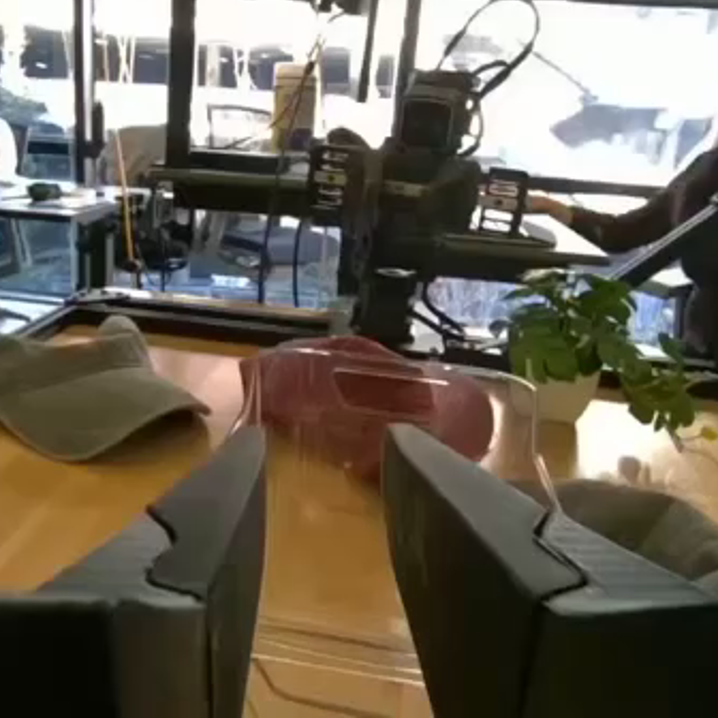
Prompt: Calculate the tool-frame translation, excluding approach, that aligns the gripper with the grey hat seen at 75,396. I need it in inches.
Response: left 6.1 inches, then down 6.5 inches

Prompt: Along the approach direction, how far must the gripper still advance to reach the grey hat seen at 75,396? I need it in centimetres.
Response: 38.4 centimetres

